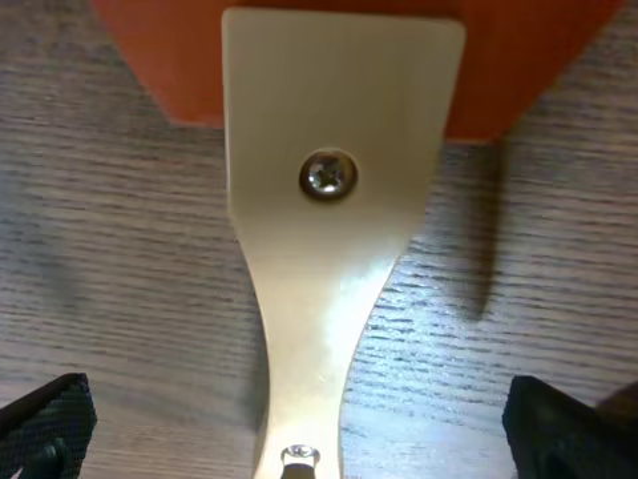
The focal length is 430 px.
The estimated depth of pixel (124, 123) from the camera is 8 centimetres.
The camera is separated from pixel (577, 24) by 6 centimetres.
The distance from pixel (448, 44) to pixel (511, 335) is 8 centimetres.
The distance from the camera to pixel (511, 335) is 11 centimetres.
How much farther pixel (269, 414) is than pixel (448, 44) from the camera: 4 centimetres.
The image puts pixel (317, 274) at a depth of 8 centimetres.
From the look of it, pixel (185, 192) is 9 centimetres from the camera.
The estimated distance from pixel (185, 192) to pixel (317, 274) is 3 centimetres.
